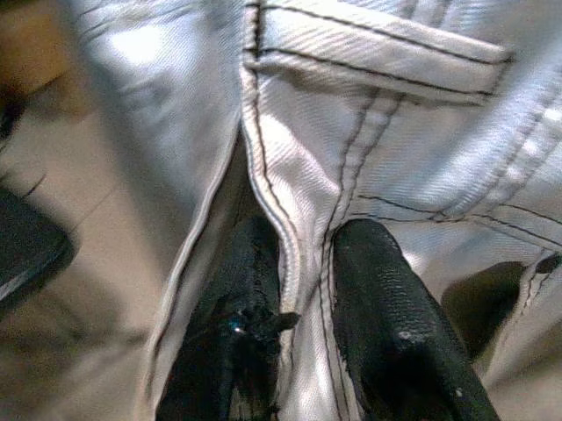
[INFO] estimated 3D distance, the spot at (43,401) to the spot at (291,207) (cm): 104.4
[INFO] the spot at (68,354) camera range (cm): 86.2
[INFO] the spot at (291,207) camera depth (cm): 7.9
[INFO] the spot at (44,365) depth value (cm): 85.7
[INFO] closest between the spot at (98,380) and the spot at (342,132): spot at (342,132)
